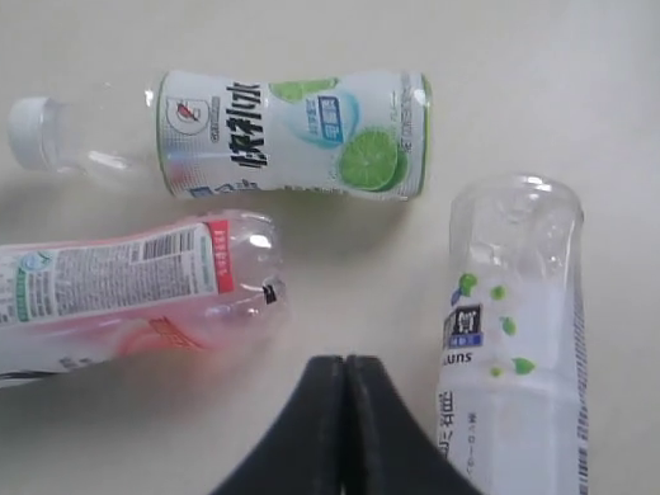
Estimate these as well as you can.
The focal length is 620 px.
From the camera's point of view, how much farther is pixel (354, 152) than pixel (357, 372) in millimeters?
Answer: about 205 mm
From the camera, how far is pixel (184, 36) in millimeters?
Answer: about 429 mm
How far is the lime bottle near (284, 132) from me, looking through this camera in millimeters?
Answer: about 315 mm
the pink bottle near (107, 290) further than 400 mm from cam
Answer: nope
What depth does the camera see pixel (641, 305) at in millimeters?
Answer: about 330 mm
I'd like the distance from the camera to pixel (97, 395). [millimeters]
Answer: about 322 mm
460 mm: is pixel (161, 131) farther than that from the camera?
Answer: nope
